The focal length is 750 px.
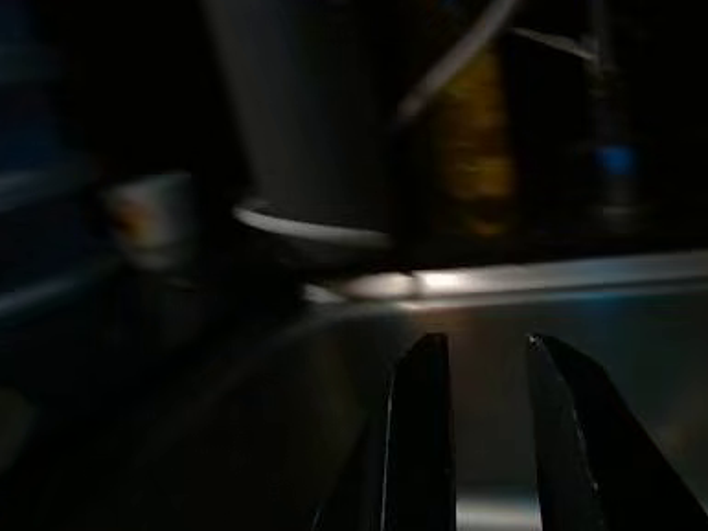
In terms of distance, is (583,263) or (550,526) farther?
(583,263)

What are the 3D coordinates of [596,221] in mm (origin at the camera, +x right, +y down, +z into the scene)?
(185, -34, 550)

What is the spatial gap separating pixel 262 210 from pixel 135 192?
15.2cm

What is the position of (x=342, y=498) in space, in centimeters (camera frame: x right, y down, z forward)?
(-0.1, 2.4, 7.6)

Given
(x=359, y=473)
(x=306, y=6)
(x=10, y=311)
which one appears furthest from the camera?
(x=10, y=311)

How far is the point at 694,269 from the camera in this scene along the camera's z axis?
0.47 m

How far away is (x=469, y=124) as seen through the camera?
22.83 inches

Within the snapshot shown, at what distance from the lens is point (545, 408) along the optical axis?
9.2 centimetres

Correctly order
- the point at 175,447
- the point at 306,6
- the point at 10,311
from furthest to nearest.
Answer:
the point at 10,311, the point at 306,6, the point at 175,447

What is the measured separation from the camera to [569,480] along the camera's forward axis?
0.08 m

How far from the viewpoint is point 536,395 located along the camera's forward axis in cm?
9.8

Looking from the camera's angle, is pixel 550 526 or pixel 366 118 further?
pixel 366 118

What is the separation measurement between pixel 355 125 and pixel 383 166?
4.4 centimetres

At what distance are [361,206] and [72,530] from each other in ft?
1.01

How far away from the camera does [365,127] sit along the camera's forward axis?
0.57 meters

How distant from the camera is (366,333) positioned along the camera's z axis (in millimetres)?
566

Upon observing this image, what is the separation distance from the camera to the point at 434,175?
61.9 centimetres

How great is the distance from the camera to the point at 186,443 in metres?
0.45

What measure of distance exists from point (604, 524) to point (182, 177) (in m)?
0.69

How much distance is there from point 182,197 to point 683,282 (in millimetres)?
453

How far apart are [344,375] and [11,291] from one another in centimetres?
29.3

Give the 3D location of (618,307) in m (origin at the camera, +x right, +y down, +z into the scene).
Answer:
(0.181, 0.029, 0.492)
